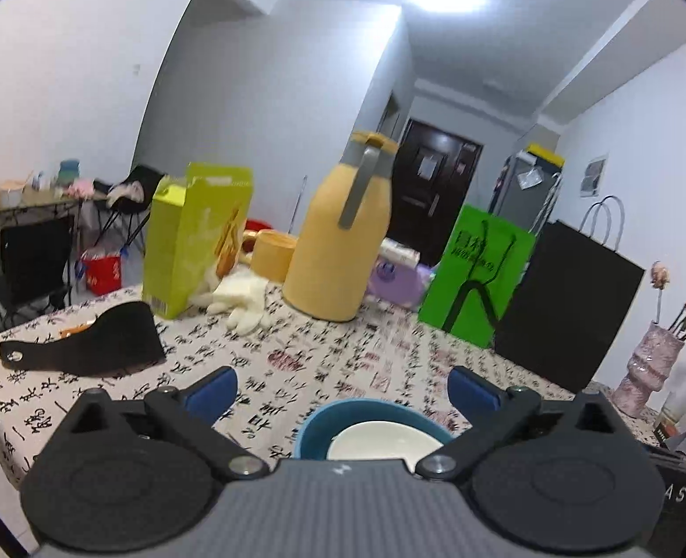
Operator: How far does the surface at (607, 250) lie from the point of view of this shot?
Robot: Approximately 1.8 ft.
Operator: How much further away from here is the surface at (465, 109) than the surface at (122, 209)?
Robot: Approximately 8.3 ft.
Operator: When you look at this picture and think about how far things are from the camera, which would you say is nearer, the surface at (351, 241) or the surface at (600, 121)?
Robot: The surface at (351, 241).
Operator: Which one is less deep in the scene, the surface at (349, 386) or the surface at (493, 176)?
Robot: The surface at (349, 386).
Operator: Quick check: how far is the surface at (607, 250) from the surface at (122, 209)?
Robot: Approximately 8.3 ft.
